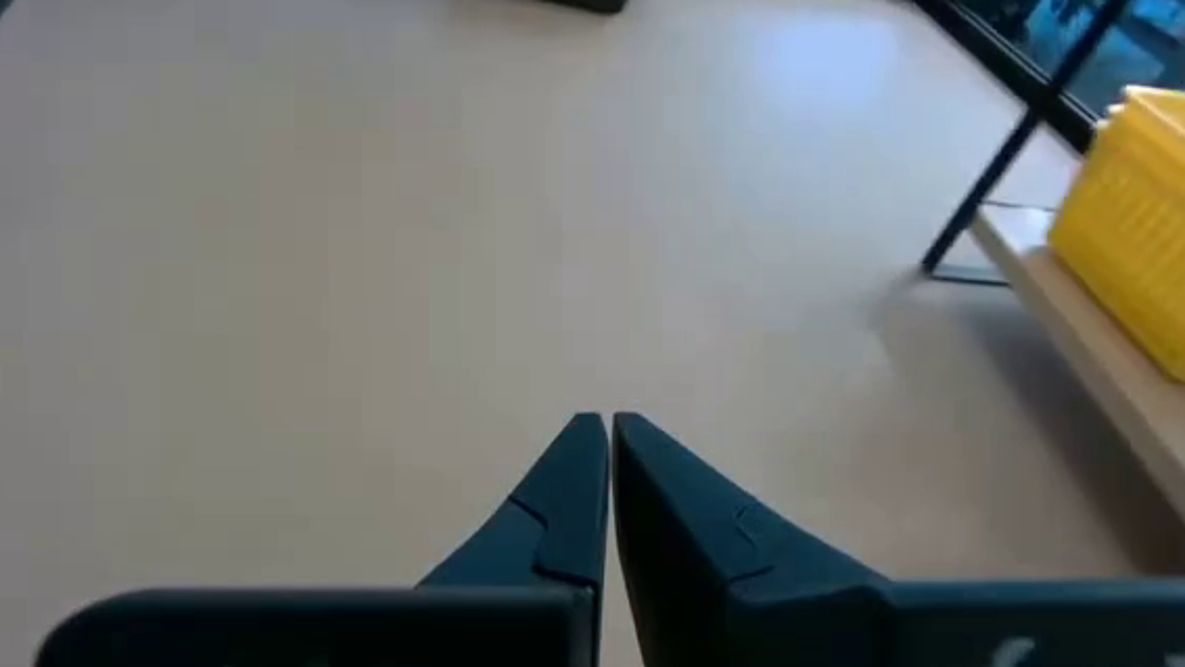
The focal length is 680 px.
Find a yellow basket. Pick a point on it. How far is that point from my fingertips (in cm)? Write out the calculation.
Where the fingertips would meet: at (626, 456), depth ~ 10.9 cm
Yellow basket: at (1140, 235), depth ~ 27.8 cm
Forward = object depth - fingertip depth = 27.8 - 10.9 = 16.9 cm
Right of the fingertips ~ 22.9 cm
Down from the fingertips ~ -6.2 cm
Straight-line distance = sqrt(forward**2 + right**2 + down**2) = sqrt(16.9**2 + 22.9**2 + (-6.2)**2) = 29.1 cm
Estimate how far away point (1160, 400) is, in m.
0.265
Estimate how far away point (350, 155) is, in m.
0.338
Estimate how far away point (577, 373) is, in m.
0.276
